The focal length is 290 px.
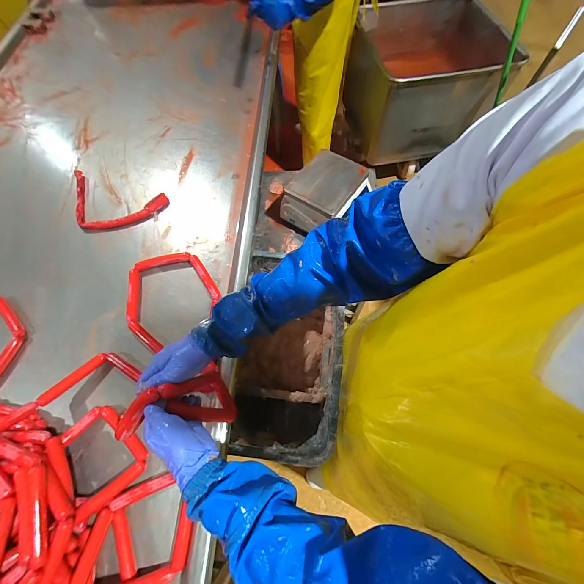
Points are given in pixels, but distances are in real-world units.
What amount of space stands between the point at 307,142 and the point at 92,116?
41.93 inches

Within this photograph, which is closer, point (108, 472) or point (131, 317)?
point (108, 472)

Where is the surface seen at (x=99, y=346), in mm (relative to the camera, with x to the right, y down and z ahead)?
(-447, 126, 668)

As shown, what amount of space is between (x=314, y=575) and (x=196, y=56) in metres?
1.63

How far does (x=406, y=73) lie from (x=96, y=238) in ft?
6.35

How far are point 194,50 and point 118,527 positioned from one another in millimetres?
1597

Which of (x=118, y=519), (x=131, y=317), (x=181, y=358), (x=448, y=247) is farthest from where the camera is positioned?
(x=131, y=317)

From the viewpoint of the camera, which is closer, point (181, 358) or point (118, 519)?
point (181, 358)

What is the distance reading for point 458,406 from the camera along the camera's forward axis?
0.22 meters

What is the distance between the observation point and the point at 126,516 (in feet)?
1.71

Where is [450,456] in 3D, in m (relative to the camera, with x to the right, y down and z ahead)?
(0.132, 0.138, 0.240)

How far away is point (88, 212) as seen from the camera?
84.8cm

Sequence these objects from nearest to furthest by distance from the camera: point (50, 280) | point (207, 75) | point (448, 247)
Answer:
point (448, 247) → point (50, 280) → point (207, 75)

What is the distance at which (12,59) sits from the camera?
118.0 cm

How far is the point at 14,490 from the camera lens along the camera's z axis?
0.47 meters

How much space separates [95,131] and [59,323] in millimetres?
698

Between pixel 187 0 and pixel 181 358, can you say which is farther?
pixel 187 0

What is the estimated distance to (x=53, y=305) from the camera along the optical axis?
2.436 ft

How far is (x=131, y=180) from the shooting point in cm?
88.6

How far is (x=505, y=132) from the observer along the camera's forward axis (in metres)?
0.21

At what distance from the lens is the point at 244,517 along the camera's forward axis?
0.32 metres

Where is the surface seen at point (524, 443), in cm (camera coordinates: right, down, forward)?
(14.4, 9.4, 17.8)

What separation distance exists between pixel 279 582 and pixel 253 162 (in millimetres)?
917
